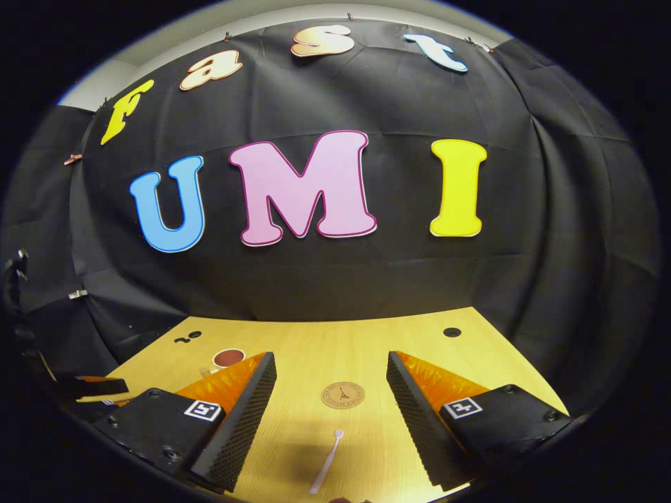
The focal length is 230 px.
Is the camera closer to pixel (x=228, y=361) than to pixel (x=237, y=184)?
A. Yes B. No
A
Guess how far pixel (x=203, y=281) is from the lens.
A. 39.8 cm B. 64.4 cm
B
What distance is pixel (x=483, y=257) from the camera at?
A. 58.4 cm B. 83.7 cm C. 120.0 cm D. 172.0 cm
A
